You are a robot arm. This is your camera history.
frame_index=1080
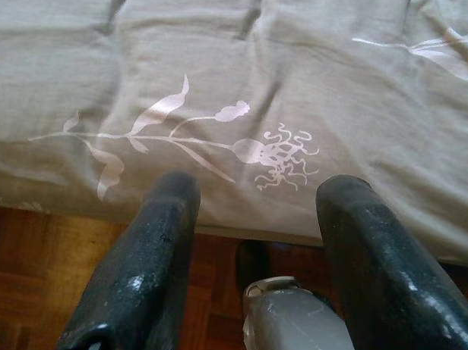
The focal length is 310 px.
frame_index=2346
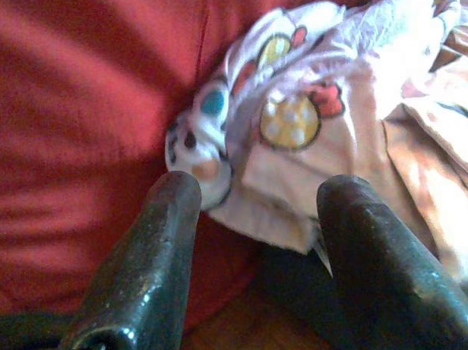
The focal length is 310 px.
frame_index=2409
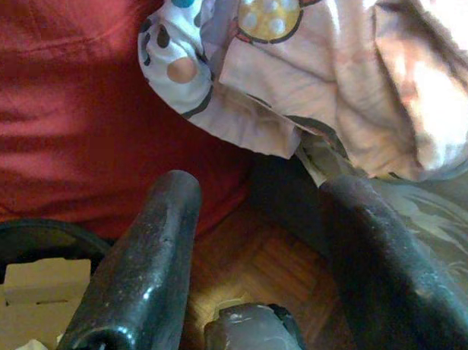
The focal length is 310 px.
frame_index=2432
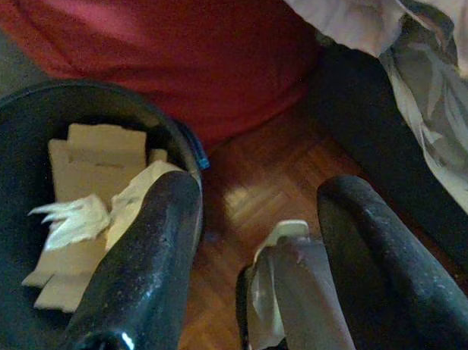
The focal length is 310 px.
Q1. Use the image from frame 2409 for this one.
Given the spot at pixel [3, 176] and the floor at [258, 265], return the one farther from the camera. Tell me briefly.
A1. the floor at [258, 265]

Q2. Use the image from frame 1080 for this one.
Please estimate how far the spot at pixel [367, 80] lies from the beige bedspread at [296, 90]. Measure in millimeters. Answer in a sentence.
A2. It's about 62 mm.

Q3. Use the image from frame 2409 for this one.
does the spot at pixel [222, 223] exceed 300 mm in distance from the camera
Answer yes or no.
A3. Yes.

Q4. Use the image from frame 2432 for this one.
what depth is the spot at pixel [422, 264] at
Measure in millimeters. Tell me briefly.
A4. Approximately 60 mm.

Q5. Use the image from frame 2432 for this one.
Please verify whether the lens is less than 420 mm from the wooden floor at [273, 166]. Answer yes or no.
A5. No.

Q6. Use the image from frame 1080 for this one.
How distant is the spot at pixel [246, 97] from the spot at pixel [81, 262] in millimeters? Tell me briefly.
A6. 681 mm or so.

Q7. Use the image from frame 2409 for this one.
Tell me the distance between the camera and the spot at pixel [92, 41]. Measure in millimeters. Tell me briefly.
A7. About 258 mm from the camera.

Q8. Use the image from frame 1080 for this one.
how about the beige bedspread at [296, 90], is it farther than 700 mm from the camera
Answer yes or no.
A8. No.

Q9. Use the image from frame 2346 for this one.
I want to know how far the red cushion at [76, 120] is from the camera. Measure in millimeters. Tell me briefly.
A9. About 227 mm from the camera.

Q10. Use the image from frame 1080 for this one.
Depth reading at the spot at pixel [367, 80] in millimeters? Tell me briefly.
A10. 263 mm from the camera.

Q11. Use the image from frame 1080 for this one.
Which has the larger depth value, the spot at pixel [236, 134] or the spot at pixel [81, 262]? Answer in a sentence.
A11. The spot at pixel [81, 262] sits farther back.

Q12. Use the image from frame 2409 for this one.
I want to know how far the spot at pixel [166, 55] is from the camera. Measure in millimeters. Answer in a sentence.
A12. Its depth is about 281 mm.

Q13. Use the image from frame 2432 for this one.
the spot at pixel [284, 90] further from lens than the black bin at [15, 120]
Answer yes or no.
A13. Yes.

